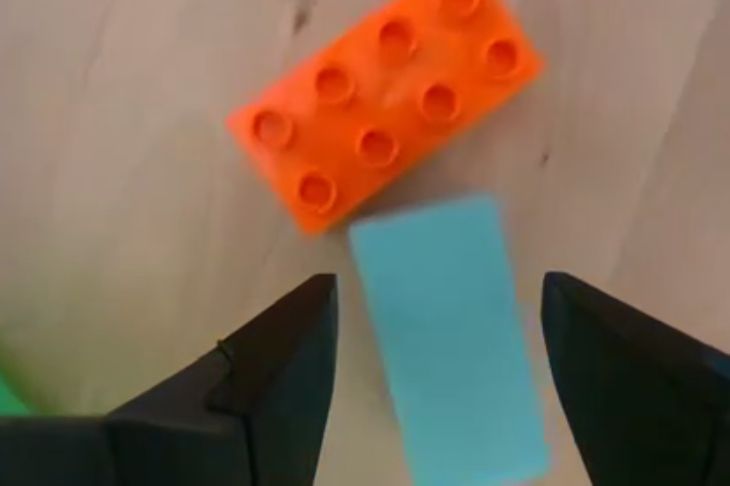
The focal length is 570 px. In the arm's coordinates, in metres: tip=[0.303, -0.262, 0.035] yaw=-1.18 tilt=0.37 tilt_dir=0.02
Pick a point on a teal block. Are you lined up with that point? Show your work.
Teal block: at (446, 341)
Where the gripper would land: (417, 288)
Error right in the picture: about 0.007 m
Error up in the picture: about -0.013 m
Picture right, in the arm's axes = (cos(yaw), sin(yaw)) = (cos(-1.18), sin(-1.18)) = (0.381, -0.925)
Picture up, in the arm's axes = (-sin(yaw), cos(yaw)) = (0.925, 0.381)
Move = error right * picture right + error up * picture up = 0.007 * (0.381, -0.925) + (-0.013) * (0.925, 0.381) = (-0.009, -0.011) m
Goal = tip + move = (0.303, -0.262) + (-0.009, -0.011) = (0.294, -0.273) m
Distance to move = sqrt((-0.009)^2 + (-0.011)^2) = 0.014 m
Lined up (within 0.02 m)? 0.014 < 0.02, so yes
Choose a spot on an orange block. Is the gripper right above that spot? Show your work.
Orange block: at (387, 91)
Where the gripper would land: (417, 288)
Error right in the picture: about -0.007 m
Error up in the picture: about 0.042 m
Picture right, in the arm's axes = (cos(yaw), sin(yaw)) = (cos(-1.18), sin(-1.18)) = (0.381, -0.925)
Picture up, in the arm's axes = (-sin(yaw), cos(yaw)) = (0.925, 0.381)
Move = error right * picture right + error up * picture up = -0.007 * (0.381, -0.925) + 0.042 * (0.925, 0.381) = (0.036, 0.022) m
Goal = tip + move = (0.303, -0.262) + (0.036, 0.022) = (0.339, -0.240) m
Distance to move = sqrt(0.036^2 + 0.022^2) = 0.042 m
Lined up (within 0.02 m)? 0.042 >= 0.02, so no
